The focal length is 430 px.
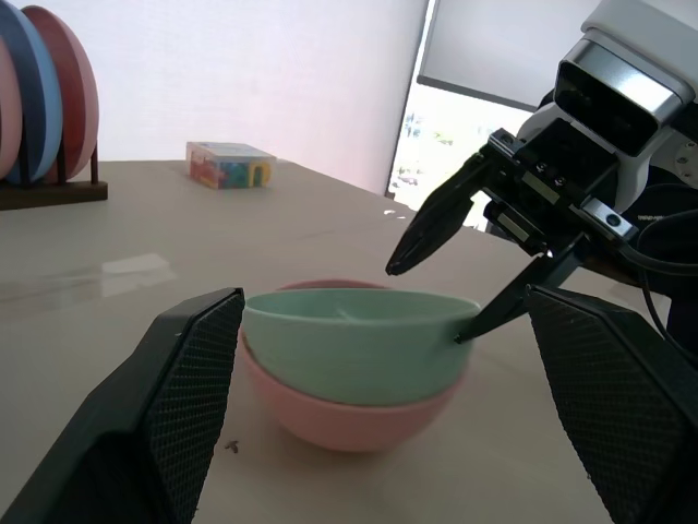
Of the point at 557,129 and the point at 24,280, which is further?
the point at 24,280

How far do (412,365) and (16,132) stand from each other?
45.1 centimetres

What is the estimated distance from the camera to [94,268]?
375 millimetres

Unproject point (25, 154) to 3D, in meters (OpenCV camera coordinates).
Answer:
(-0.343, -0.116, 0.448)

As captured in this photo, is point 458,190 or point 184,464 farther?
point 458,190

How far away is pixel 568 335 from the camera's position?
83 millimetres

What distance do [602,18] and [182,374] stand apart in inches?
7.05

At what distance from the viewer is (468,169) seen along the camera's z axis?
207mm

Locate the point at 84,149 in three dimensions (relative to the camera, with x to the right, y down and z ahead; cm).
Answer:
(-29.2, -12.6, 46.7)

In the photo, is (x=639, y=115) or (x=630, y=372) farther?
(x=639, y=115)

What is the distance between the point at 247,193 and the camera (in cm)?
67.5

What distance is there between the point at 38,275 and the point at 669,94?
424mm

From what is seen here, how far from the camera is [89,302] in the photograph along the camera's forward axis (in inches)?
12.79

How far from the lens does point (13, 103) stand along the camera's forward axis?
39.8 centimetres

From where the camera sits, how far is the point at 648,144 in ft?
0.569

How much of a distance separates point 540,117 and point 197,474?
0.204m

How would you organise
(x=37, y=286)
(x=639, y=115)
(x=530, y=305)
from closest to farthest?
1. (x=530, y=305)
2. (x=639, y=115)
3. (x=37, y=286)

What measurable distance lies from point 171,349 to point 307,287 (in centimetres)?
21.8

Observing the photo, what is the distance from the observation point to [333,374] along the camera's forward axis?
7.43 inches

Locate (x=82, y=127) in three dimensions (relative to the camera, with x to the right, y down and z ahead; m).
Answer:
(-0.285, -0.145, 0.452)

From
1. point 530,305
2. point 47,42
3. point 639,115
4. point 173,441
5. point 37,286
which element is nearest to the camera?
point 173,441

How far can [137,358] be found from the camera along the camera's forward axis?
0.218 feet
